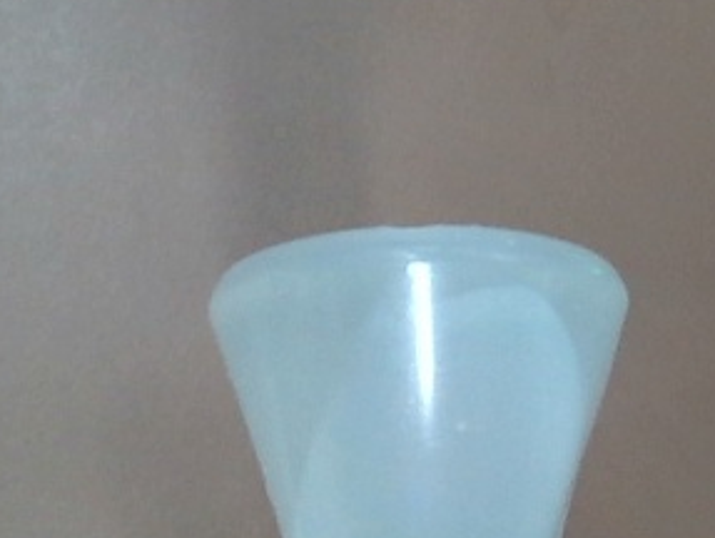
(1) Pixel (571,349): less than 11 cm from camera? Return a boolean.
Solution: false
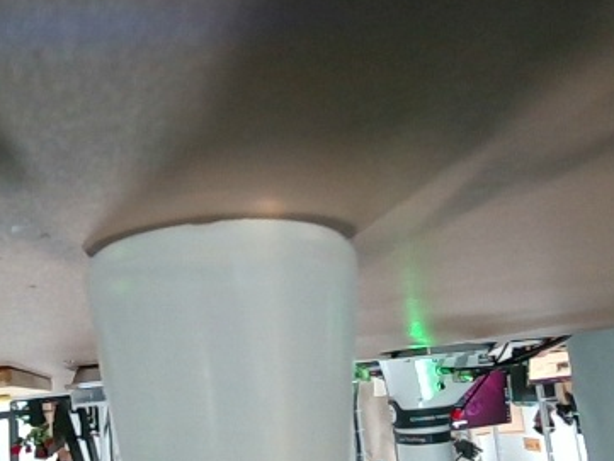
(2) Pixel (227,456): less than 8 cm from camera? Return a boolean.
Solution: false
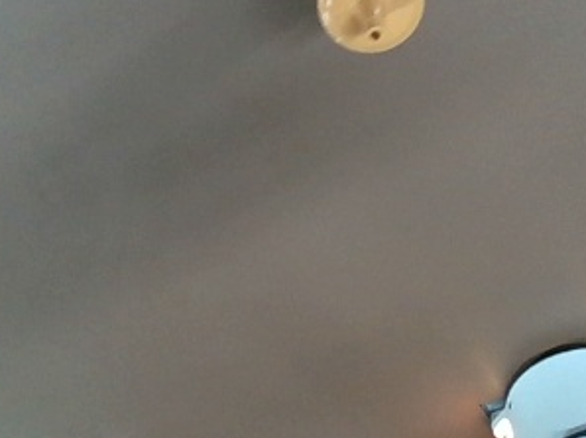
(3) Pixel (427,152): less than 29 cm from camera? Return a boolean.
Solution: false
